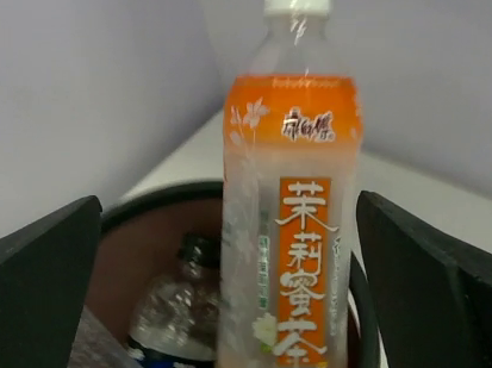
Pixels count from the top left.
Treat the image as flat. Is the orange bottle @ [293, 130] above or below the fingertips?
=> Above
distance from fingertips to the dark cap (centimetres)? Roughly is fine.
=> Approximately 17 cm
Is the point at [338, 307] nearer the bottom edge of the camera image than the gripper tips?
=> Yes
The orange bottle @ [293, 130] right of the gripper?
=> Yes
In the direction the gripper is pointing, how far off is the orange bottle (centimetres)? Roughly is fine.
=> Approximately 5 cm
